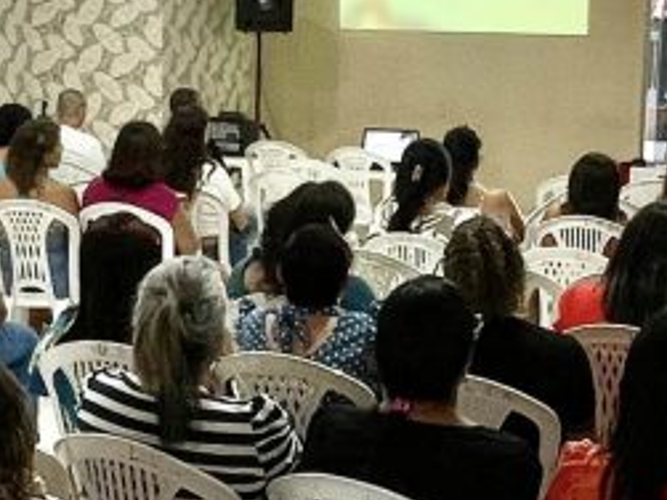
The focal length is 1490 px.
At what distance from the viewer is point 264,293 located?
3.95 m

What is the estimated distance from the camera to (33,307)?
608 cm

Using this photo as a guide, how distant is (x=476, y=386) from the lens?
3216mm

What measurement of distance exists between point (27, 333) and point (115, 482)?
7.57 feet

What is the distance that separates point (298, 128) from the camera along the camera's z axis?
12.5 m

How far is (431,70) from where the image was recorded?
476 inches

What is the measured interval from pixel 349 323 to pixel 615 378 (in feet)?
2.29

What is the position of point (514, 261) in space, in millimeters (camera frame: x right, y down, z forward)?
(432, 29, 3567)

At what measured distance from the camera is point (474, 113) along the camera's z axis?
12028 mm

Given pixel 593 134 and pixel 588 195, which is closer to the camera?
pixel 588 195

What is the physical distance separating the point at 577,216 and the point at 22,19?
597 centimetres

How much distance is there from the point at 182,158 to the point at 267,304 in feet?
9.01

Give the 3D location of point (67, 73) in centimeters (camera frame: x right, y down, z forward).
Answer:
(-188, -125, 1061)

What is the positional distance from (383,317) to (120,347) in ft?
3.03

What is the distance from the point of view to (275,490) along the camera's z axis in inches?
102

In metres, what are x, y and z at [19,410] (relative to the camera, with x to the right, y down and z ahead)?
(-0.44, 0.22, 2.07)

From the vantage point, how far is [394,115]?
12279 mm

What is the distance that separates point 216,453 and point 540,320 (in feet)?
7.44

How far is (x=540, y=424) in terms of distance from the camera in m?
3.21
